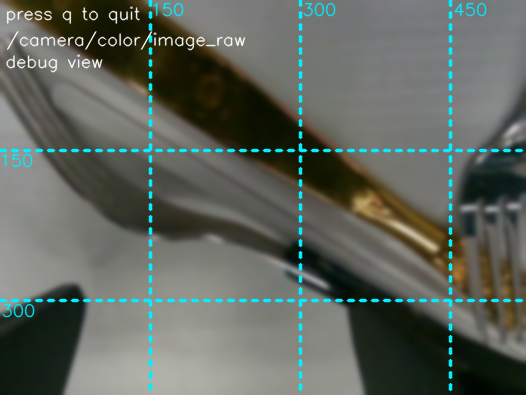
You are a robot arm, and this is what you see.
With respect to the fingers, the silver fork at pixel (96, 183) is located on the left.
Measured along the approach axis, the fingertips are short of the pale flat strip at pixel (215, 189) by 1.8 centimeters.
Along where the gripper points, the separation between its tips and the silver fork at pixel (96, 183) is 1.7 centimeters.
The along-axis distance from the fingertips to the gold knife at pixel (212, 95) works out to 2.4 centimeters.
